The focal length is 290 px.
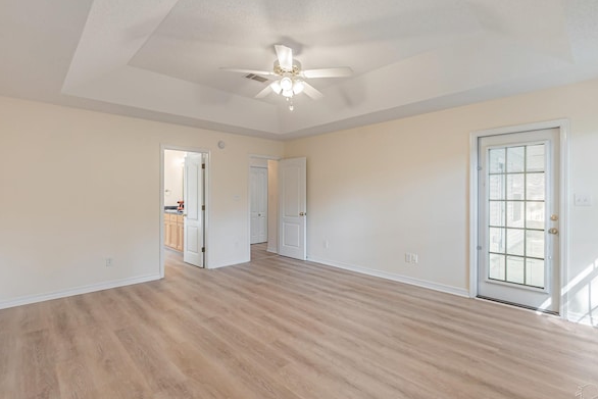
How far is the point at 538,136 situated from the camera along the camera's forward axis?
3245 mm

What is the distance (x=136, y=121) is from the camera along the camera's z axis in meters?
4.48

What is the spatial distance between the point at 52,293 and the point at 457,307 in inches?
201

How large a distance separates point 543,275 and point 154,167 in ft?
17.9

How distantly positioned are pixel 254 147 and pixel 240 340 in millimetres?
4006

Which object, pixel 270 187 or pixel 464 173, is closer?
pixel 464 173

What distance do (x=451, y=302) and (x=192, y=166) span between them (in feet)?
16.0

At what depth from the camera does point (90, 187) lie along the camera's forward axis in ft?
13.5

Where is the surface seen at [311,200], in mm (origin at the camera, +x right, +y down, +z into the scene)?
(267, 21, 5882)

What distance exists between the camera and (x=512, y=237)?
3496 millimetres

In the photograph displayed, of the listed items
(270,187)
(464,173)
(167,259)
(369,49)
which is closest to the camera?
(369,49)

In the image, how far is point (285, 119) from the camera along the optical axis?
17.7 ft

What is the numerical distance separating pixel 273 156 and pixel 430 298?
13.3 ft

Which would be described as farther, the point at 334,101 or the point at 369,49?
the point at 334,101

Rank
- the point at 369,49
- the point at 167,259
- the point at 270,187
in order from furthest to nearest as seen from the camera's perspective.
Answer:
the point at 270,187 → the point at 167,259 → the point at 369,49

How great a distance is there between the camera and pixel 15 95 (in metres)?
3.51

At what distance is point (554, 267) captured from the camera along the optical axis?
3164 mm

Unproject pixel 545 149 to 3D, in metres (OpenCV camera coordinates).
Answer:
(2.80, -0.57, 3.21)

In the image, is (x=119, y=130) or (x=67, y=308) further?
(x=119, y=130)

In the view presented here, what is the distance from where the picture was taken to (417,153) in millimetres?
4224

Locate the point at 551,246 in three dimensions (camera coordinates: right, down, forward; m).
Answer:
(2.85, 0.53, 3.19)

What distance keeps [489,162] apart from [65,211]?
220 inches

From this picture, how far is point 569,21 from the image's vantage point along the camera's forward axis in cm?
208
